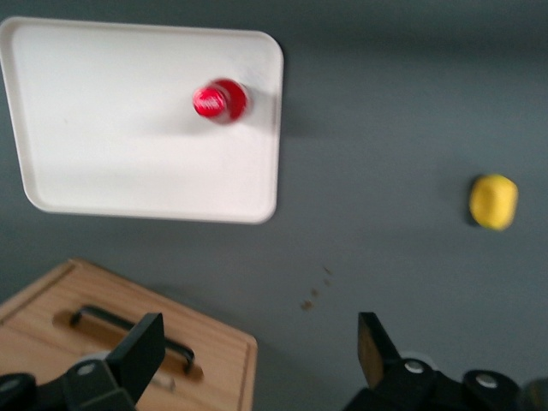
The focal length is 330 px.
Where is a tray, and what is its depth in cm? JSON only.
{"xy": [111, 145], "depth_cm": 48.4}
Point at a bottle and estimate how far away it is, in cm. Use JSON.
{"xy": [220, 101], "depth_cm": 29.5}
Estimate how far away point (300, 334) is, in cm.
58.6
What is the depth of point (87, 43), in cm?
44.3
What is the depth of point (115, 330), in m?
0.444
